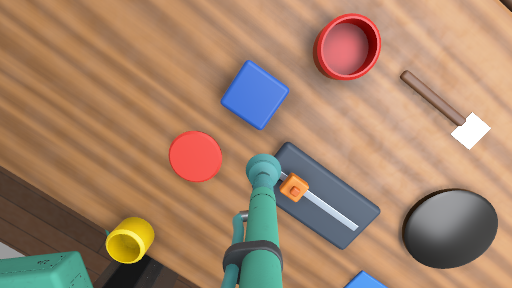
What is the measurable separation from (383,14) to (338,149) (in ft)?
0.79

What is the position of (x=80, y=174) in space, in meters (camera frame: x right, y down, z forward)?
(-0.362, 0.063, 0.513)

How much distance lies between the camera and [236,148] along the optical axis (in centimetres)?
48.6

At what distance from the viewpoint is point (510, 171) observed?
18.79 inches

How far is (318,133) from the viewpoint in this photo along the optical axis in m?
0.47

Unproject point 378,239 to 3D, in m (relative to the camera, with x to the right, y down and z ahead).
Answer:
(0.259, 0.202, 0.526)

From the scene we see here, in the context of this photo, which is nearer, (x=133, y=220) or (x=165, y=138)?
(x=165, y=138)

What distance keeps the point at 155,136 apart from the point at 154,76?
4.47 inches

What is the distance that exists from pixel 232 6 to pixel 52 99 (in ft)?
1.25

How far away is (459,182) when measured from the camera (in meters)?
0.49

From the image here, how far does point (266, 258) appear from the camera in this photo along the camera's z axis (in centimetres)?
10.6

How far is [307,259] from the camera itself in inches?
21.47

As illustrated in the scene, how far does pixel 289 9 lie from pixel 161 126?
31.3 centimetres

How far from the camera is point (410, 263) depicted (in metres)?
0.54

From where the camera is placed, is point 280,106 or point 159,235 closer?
point 280,106

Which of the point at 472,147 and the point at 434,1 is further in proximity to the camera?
the point at 472,147

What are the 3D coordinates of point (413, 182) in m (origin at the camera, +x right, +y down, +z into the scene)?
(0.311, 0.076, 0.490)

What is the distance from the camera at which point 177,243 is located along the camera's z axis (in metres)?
0.55

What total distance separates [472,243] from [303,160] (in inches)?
15.31

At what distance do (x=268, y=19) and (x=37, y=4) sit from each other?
0.40 m

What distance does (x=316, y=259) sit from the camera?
0.55 meters
